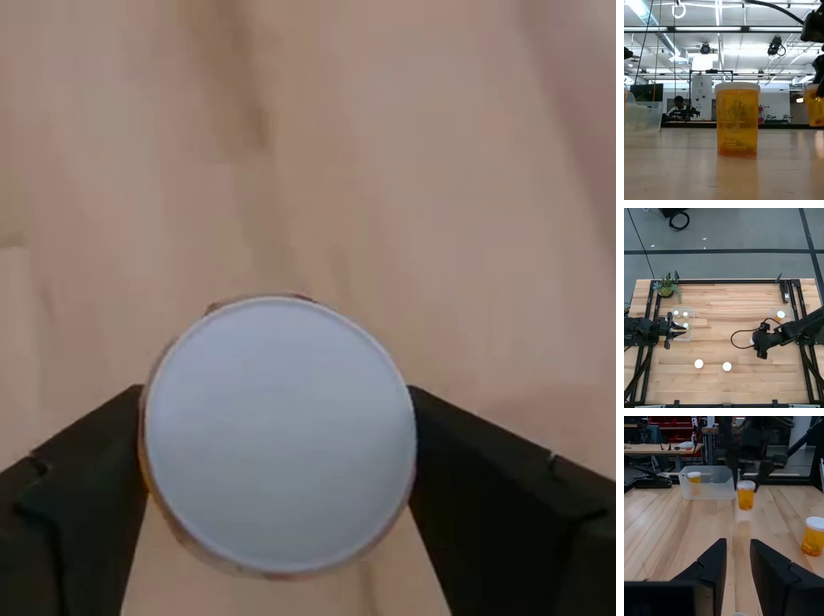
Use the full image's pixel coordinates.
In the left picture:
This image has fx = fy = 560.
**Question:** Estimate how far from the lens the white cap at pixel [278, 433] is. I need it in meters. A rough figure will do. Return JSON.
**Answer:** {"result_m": 0.09}

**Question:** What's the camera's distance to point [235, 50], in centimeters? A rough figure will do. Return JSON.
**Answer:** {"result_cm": 21}

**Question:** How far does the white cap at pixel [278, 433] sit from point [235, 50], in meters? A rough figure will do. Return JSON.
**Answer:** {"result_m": 0.17}

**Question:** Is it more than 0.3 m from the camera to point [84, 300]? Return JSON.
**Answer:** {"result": false}

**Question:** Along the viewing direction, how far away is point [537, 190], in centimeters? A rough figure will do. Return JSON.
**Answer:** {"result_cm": 22}

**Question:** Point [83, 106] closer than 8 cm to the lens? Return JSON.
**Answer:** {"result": false}

